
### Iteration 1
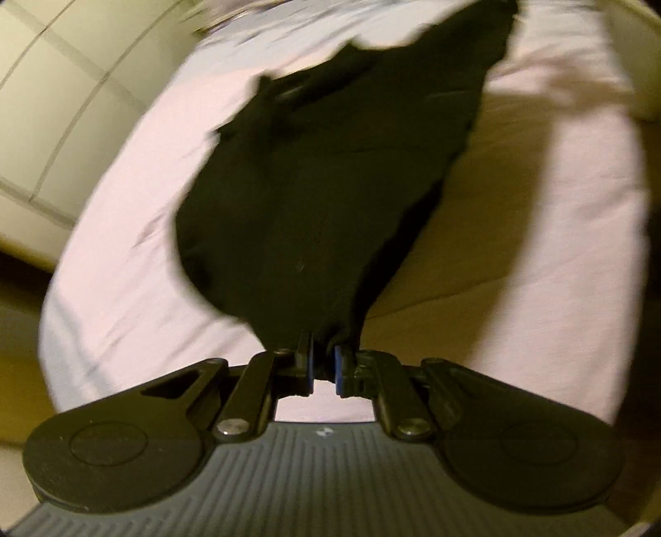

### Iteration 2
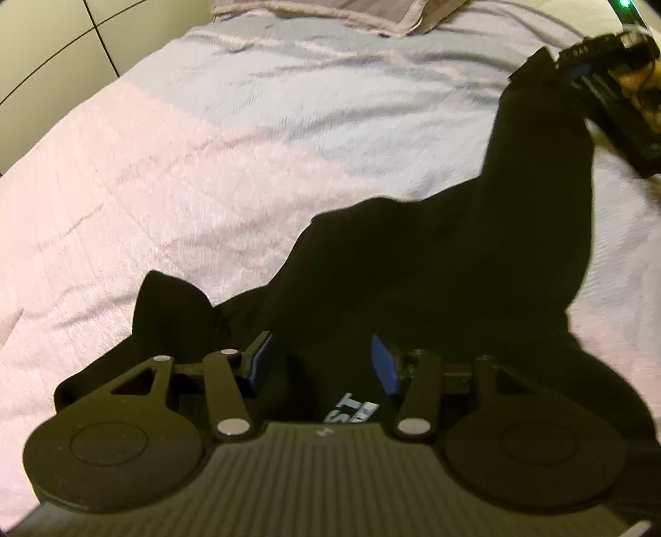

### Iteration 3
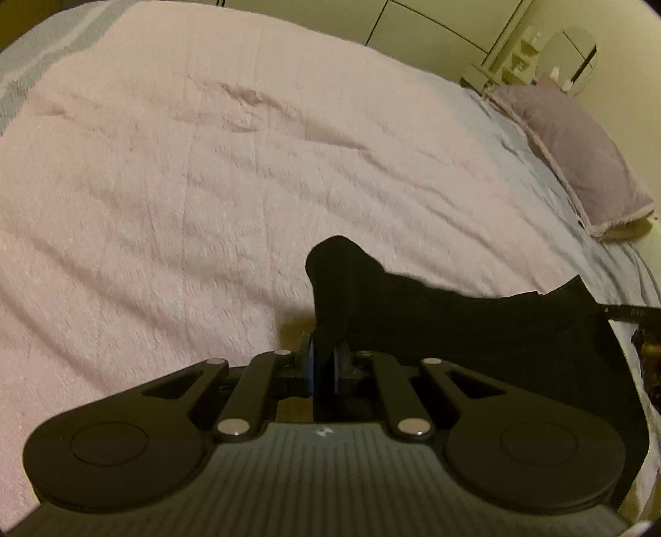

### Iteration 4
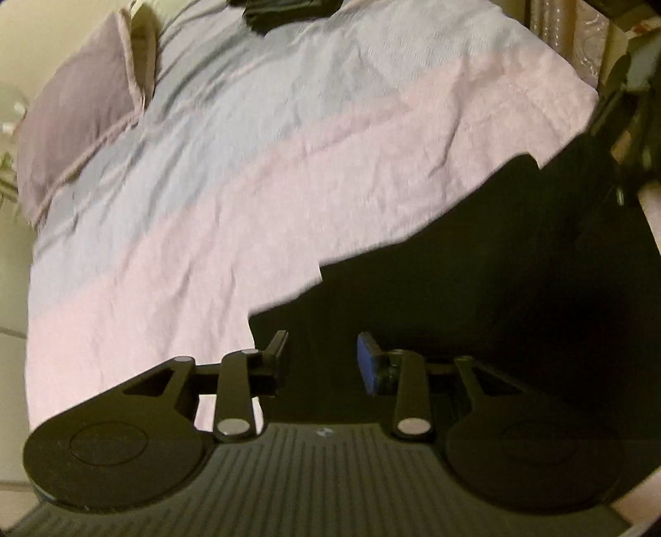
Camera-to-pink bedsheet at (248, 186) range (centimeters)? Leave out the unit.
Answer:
35.5
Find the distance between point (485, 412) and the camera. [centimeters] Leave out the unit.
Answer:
6.3
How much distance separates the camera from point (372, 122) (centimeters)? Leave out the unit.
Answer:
30.8
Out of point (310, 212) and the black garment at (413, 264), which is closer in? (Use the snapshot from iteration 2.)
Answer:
black garment at (413, 264)
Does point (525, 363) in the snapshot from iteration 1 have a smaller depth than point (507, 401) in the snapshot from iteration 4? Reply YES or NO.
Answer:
NO.
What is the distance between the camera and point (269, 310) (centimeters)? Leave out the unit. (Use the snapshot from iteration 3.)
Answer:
19.1
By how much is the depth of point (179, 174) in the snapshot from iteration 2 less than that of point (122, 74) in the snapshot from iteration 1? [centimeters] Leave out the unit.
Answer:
96.0
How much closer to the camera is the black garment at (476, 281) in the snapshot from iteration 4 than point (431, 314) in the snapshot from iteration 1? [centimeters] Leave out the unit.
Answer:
5.4
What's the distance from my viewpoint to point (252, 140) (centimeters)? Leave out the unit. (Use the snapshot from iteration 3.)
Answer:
26.9
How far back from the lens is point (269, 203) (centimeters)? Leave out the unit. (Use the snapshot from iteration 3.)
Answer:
23.5
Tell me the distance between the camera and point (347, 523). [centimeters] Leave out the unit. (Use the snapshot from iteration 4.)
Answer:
3.7
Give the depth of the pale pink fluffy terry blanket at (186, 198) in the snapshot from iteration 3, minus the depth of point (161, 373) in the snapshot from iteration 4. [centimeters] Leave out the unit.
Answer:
12.4
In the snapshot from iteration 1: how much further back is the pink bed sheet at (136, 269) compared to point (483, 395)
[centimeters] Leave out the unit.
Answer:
45.4
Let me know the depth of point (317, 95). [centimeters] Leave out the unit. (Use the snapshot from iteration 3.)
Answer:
35.0
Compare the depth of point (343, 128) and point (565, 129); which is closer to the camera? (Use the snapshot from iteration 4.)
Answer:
point (565, 129)
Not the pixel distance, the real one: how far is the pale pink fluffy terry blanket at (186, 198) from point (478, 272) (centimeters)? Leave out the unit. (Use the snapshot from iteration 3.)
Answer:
26.3
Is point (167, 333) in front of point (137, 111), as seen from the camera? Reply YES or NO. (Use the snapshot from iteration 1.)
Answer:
YES.
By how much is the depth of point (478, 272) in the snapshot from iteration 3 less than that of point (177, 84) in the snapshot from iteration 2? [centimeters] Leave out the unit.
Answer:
16.2
